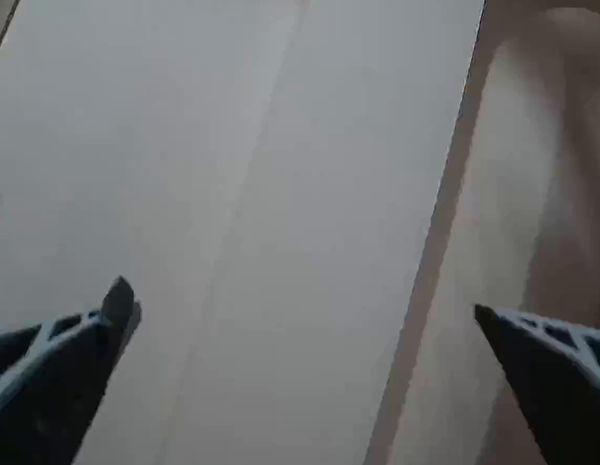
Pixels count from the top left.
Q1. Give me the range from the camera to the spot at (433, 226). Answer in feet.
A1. 5.3

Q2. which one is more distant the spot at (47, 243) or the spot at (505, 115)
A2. spot at (505, 115)

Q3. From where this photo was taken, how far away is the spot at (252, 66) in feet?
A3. 4.8

